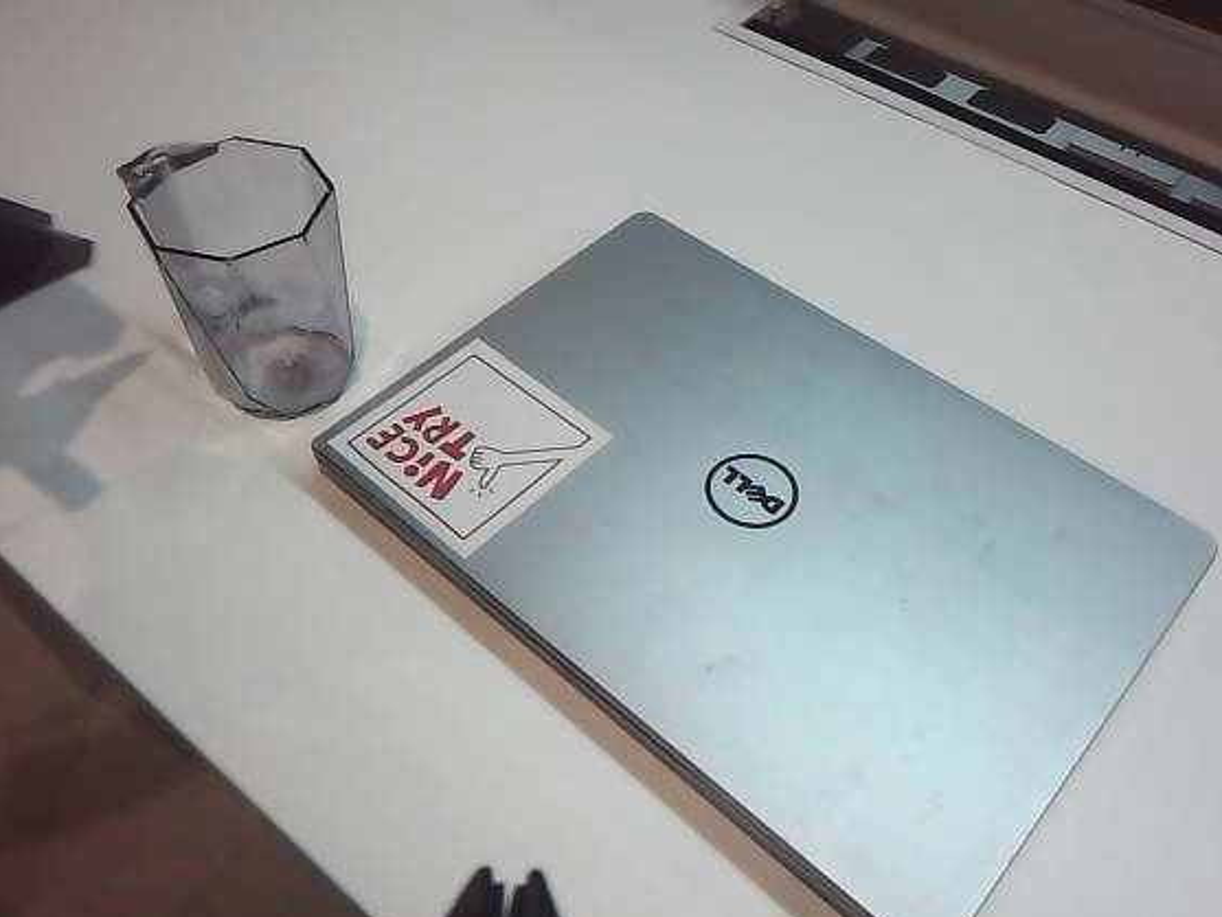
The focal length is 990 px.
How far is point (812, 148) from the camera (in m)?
0.608
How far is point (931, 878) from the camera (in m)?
0.336
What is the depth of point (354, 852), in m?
0.357
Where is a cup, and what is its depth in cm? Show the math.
Pixel: (253, 273)
Edges: (175, 306), (338, 229)
Span in the image = √((338 − 175)² + (306 − 229)²) = 180 px
Physical span ≈ 7.4 cm
Distance from the camera = focal length × physical span / span in the image = 990 × 7.4 / 180 = 40.7 cm
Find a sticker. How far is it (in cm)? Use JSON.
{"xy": [466, 446], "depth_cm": 44.2}
